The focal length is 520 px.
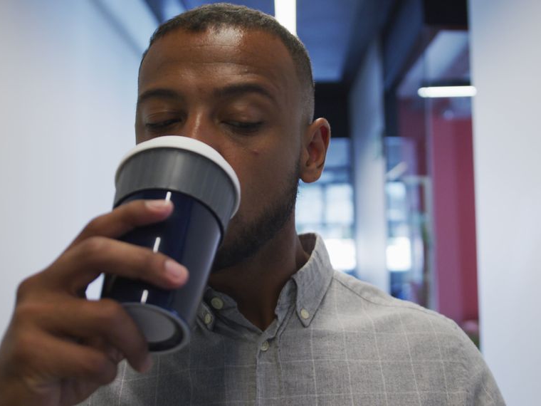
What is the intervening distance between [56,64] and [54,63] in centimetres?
2

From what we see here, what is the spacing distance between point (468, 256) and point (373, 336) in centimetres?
373

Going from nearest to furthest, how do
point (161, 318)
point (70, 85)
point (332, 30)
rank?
point (161, 318)
point (70, 85)
point (332, 30)

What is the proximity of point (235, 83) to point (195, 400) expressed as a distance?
0.48 metres

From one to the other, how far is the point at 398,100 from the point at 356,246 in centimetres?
406

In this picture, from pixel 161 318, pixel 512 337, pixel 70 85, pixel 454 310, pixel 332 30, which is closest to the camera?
pixel 161 318

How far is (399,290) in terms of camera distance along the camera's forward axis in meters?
5.35

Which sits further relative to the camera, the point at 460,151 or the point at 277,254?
the point at 460,151

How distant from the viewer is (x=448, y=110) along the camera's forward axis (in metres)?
4.51

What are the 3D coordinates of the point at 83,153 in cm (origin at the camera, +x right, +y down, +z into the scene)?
(-101, -27, 290)

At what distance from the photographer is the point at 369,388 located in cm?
81

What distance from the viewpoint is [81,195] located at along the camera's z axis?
290 centimetres

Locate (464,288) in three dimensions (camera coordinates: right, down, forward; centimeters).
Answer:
(164, 72, 434)

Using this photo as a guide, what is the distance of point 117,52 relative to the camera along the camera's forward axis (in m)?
3.56

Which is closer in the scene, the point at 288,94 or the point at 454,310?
the point at 288,94

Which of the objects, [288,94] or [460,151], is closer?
[288,94]

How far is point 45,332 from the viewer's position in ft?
1.53

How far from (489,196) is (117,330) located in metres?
1.84

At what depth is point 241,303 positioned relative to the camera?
0.92 meters

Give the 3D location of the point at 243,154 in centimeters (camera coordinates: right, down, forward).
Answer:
(-4, -7, 78)

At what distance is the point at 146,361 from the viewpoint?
1.56 ft

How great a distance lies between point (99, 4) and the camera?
312 cm

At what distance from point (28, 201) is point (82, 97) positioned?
0.82 m
